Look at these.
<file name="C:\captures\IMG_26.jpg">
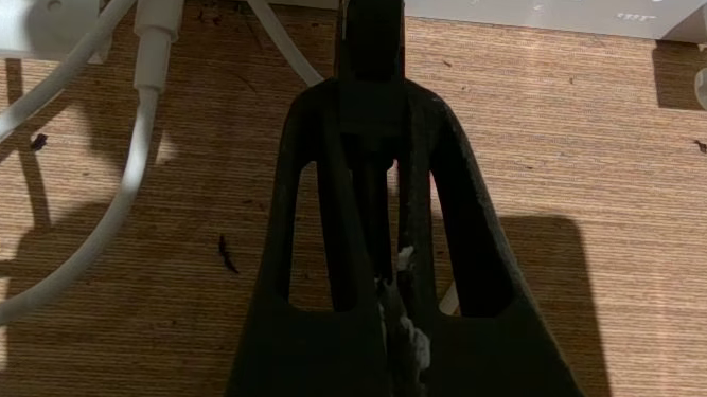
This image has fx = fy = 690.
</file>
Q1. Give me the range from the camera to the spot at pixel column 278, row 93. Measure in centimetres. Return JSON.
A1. {"value_cm": 13.7}

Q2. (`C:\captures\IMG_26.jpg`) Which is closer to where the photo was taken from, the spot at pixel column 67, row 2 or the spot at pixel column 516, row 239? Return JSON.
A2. {"value": "spot at pixel column 67, row 2"}

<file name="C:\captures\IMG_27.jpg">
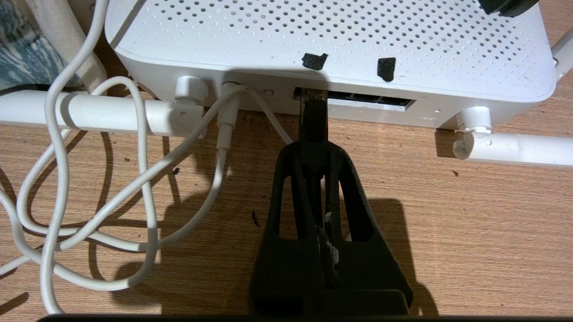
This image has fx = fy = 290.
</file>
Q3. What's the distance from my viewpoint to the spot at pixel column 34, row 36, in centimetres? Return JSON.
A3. {"value_cm": 10.8}

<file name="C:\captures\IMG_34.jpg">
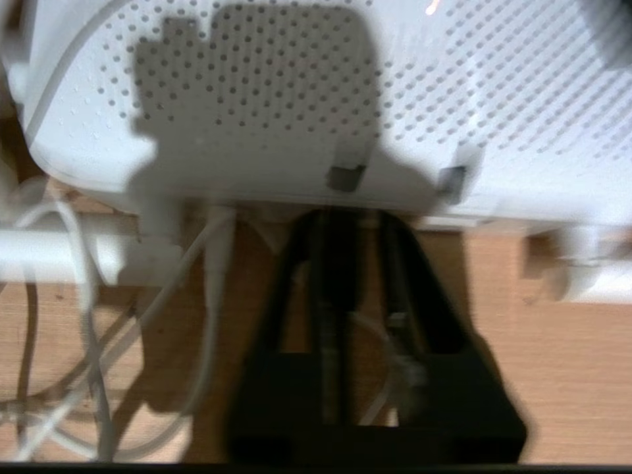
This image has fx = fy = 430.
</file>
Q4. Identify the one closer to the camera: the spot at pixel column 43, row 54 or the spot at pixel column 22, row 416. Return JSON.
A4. {"value": "spot at pixel column 43, row 54"}

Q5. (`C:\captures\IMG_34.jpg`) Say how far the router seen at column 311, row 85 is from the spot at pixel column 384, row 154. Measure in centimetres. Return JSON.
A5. {"value_cm": 2.4}

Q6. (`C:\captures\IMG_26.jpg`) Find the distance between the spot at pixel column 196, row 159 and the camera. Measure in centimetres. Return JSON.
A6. {"value_cm": 13.1}

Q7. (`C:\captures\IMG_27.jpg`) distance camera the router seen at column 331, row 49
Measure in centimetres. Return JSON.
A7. {"value_cm": 11.8}

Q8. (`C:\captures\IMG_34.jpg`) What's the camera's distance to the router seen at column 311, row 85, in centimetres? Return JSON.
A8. {"value_cm": 10.3}

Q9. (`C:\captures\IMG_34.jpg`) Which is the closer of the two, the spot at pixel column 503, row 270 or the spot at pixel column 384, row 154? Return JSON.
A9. {"value": "spot at pixel column 384, row 154"}

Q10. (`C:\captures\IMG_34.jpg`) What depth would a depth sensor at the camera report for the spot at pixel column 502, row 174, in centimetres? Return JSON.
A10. {"value_cm": 10.9}

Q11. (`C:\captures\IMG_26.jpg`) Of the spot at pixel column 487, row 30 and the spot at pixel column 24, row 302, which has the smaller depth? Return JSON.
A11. {"value": "spot at pixel column 24, row 302"}

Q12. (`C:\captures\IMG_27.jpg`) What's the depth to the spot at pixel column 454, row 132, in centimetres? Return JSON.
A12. {"value_cm": 15.4}

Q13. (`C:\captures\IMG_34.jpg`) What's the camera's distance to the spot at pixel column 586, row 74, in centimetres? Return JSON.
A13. {"value_cm": 11.5}

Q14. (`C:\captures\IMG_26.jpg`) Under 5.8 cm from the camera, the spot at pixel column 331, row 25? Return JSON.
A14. {"value": false}

